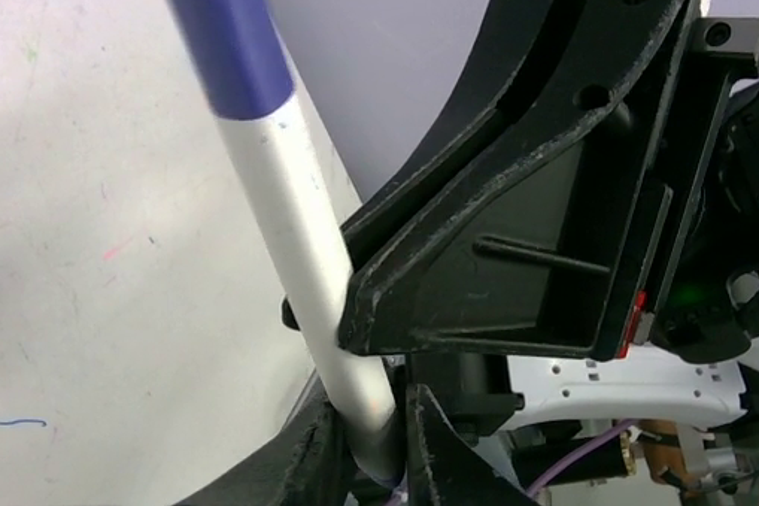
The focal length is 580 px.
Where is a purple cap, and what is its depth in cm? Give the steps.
Pixel: (219, 12)
Opposite edges: (184, 34), (264, 2)
Apparent size = √((264 - 184)² + (34 - 2)²) = 86 px
Actual size ≈ 1.1 cm
Distance = focal length × actual size / apparent size = 580 × 1.1 / 86 = 7.4 cm
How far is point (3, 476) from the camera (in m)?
0.248
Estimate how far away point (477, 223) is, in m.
0.122
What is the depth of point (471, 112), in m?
0.143
